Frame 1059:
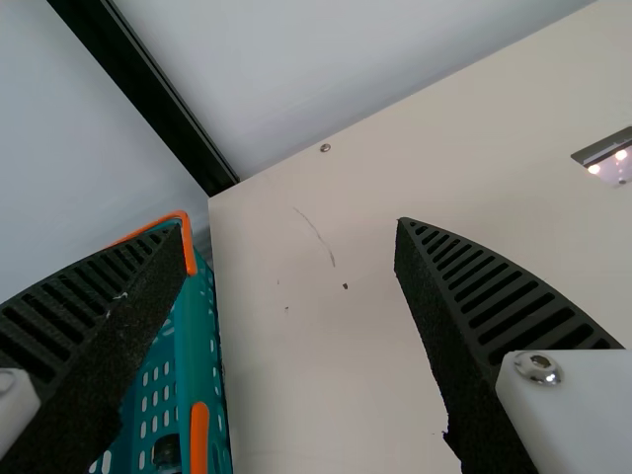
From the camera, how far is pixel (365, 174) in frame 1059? 0.422 metres
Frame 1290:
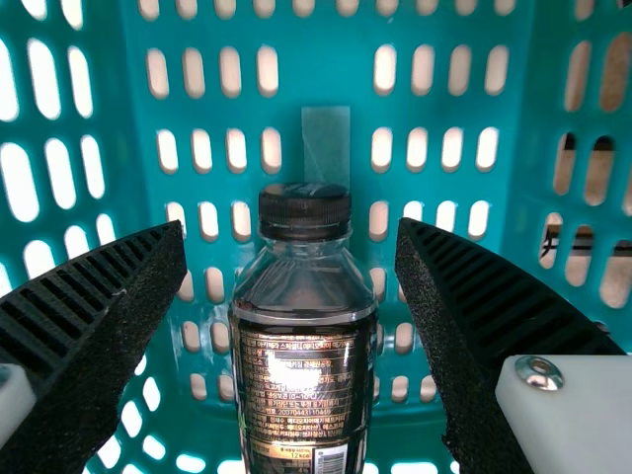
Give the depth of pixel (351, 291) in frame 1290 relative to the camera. 0.159 metres
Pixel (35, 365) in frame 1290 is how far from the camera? 0.074 metres
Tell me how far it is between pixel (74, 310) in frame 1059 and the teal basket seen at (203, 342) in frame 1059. 0.242 metres
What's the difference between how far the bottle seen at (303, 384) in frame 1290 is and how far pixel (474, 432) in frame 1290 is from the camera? 0.078 metres
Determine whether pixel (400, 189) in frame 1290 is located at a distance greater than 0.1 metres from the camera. yes
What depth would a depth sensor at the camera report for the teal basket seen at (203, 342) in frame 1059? 0.316 metres
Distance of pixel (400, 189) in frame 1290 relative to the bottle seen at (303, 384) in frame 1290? 0.111 metres
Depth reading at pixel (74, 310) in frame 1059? 0.088 metres
